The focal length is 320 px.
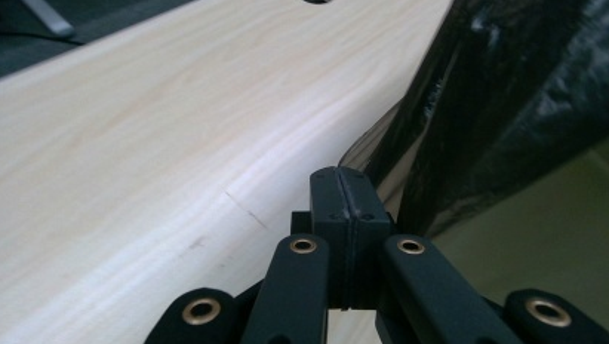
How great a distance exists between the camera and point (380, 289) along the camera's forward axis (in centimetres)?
8.2

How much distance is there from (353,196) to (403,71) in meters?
0.311

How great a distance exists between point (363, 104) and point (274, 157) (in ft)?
0.372

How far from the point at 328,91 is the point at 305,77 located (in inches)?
1.17

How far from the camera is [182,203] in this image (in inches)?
9.95

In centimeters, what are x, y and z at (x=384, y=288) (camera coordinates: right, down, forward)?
(2.0, 2.8, 7.8)

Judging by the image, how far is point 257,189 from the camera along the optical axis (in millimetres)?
266

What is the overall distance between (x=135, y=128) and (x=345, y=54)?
237 millimetres

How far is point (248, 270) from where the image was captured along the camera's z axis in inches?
8.97

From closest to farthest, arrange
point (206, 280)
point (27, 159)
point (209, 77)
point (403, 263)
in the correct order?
point (403, 263) → point (206, 280) → point (27, 159) → point (209, 77)

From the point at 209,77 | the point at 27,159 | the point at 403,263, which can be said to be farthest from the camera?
the point at 209,77

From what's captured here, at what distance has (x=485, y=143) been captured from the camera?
0.279 feet

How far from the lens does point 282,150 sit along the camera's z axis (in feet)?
0.949

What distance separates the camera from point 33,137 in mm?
277

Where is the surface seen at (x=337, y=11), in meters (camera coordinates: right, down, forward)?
(0.043, -0.211, 0.420)

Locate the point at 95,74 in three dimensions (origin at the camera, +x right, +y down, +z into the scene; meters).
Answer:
(-0.210, -0.097, 0.323)

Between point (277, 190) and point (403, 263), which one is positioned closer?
point (403, 263)

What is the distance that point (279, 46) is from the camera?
0.370 metres

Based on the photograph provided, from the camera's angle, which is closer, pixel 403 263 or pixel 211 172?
pixel 403 263

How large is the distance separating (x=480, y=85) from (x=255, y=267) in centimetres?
18.9

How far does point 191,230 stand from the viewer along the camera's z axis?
0.242m

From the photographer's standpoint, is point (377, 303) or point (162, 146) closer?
point (377, 303)

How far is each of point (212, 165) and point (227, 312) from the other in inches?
8.99
